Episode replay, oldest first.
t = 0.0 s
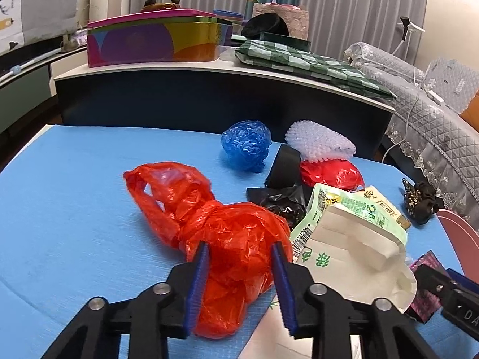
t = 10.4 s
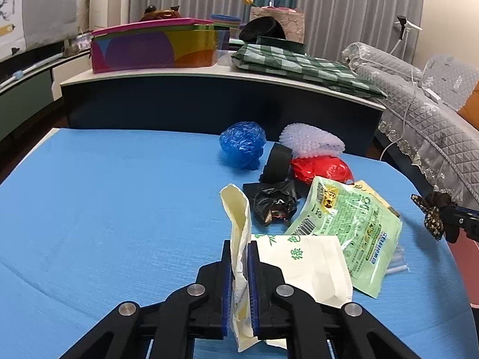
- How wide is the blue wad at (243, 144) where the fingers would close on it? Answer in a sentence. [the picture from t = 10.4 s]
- From the image, the width of the blue wad at (243, 144) is estimated at 2.3 in.
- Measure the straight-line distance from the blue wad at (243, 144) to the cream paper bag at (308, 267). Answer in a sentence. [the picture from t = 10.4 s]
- The cream paper bag at (308, 267) lies at a distance from the blue wad at (243, 144) of about 6.2 in.
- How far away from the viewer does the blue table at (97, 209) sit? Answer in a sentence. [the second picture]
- The z-distance from the camera to the blue table at (97, 209) is 8.2 in.
